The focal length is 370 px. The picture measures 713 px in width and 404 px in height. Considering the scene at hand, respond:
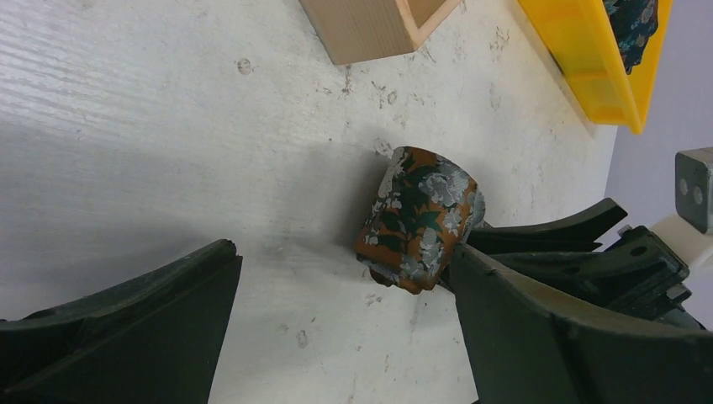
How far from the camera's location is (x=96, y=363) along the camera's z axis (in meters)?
0.069

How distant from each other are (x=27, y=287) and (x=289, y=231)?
0.103m

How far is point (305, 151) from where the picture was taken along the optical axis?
7.40 inches

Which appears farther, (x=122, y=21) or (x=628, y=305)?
(x=628, y=305)

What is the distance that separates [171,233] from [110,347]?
0.267 ft

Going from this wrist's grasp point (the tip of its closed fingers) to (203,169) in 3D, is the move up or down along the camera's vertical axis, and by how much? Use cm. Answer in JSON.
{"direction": "up", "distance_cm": 3.2}

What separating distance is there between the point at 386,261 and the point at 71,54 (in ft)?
0.480

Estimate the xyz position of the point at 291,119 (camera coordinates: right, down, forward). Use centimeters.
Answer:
(-3.1, -4.3, 17.9)

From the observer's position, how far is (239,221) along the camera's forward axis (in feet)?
0.550

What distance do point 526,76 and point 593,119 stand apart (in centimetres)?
23.8

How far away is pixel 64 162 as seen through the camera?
0.394 feet

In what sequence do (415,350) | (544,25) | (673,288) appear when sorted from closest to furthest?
(673,288) < (415,350) < (544,25)

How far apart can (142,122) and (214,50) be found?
4.2 cm

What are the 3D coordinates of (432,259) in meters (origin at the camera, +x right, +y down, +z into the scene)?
(0.038, 0.026, 0.179)

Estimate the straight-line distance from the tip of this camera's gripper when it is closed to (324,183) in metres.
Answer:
0.059

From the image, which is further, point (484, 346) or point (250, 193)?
point (250, 193)

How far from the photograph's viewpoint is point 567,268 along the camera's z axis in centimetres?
20.3

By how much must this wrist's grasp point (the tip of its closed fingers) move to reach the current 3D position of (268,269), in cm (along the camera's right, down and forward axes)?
(-3.8, 1.5, 3.3)

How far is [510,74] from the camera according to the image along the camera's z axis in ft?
1.103

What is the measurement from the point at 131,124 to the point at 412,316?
0.742 feet

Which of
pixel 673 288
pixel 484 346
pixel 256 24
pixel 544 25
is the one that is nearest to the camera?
pixel 484 346

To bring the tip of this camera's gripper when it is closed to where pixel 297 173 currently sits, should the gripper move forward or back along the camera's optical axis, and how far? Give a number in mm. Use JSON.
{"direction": "forward", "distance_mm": 37}

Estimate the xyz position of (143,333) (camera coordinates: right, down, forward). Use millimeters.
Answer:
(-49, 29, 83)

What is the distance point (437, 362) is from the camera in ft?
1.051

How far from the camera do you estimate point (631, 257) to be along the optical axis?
0.187 meters

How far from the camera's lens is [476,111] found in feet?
0.992

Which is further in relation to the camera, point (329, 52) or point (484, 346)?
point (329, 52)
